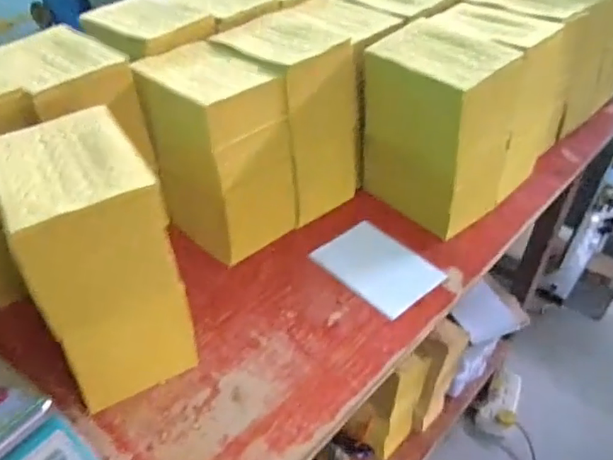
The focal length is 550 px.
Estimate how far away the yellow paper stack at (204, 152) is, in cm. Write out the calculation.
Opposite edges: (194, 42), (249, 256)
True size ≈ 29.0 cm
Size in the image = √((249 − 194)² + (256 − 42)²) = 221 px
Distance = focal length × true size ÷ size in the image = 550 × 29.0 ÷ 221 = 72.2 cm
